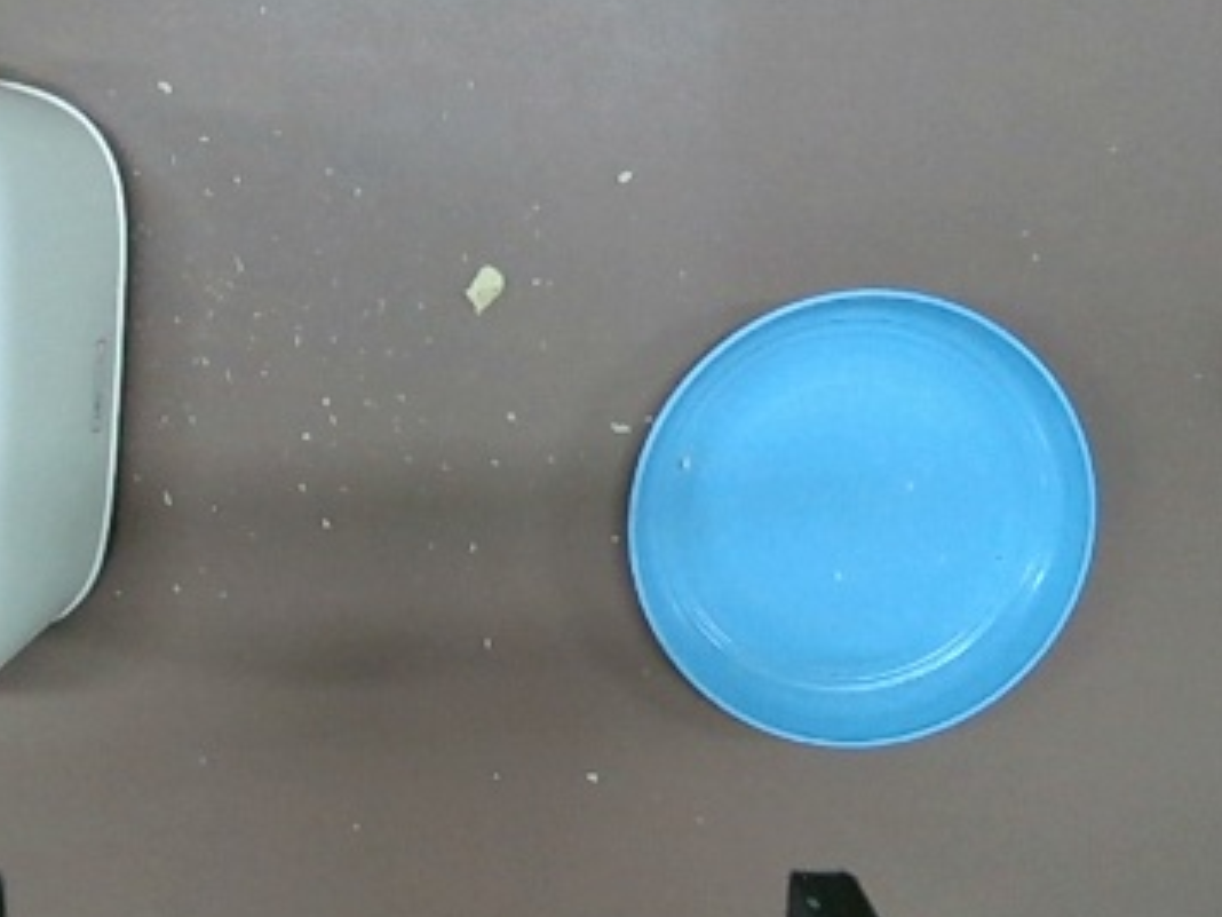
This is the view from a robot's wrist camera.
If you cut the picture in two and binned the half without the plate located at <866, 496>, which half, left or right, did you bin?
left
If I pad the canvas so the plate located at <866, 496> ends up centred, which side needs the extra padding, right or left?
right
